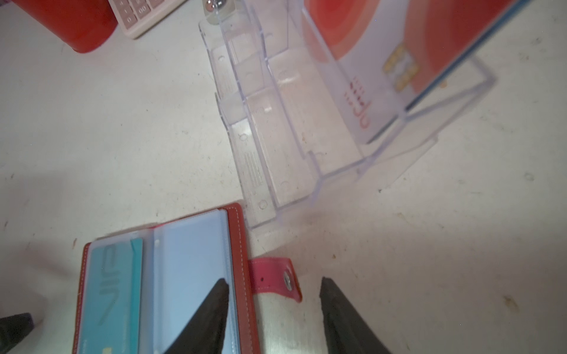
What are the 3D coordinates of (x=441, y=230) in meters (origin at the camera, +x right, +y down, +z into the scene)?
(0.106, 0.032, 0.124)

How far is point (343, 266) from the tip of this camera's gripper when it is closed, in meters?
0.062

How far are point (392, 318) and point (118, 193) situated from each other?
25.0 cm

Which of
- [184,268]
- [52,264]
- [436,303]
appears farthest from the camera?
[52,264]

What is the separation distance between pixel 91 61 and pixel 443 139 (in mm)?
427

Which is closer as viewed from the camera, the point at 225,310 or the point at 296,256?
the point at 225,310

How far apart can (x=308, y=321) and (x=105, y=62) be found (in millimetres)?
378

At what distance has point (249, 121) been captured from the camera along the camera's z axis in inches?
7.26

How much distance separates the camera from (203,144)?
191 mm

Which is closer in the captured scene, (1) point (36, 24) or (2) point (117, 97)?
(2) point (117, 97)

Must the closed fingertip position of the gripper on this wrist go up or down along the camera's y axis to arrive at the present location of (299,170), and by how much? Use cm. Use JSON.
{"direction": "up", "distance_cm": 5.5}

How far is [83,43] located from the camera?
0.283 m

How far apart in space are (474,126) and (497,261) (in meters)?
0.080

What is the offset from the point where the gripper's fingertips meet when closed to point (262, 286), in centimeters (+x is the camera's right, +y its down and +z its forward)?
(-0.5, 2.3, 4.7)

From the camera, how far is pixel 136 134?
21.9 cm

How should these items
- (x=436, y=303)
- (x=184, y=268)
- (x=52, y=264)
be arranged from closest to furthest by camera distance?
(x=436, y=303)
(x=184, y=268)
(x=52, y=264)

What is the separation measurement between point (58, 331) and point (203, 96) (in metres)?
0.241

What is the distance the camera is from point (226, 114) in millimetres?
194

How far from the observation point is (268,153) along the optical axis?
6.69 inches

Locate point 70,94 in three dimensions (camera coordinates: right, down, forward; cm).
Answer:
(-28.0, -10.7, 27.7)

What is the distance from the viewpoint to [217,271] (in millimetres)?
148

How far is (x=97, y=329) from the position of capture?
0.154 metres

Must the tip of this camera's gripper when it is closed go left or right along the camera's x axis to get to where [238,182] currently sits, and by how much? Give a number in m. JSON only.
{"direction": "left", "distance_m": 0.027}

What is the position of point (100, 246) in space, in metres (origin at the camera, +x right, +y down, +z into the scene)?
(-0.149, 0.058, 0.174)

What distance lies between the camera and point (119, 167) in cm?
21.1

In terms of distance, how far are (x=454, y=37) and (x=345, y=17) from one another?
0.144ft
